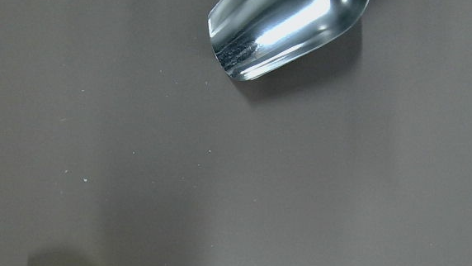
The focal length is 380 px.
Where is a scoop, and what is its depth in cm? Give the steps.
Position in the image: (285, 28)
Endpoints: (209, 36), (340, 36)
Span in the image = 340 - 209 = 131 px
Real span ≈ 11.3 cm
Distance = focal length · real span / span in the image = 380 · 11.3 / 131 = 32.8 cm
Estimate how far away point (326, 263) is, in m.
0.344
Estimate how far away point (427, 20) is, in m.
0.344
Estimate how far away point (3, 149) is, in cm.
35.3
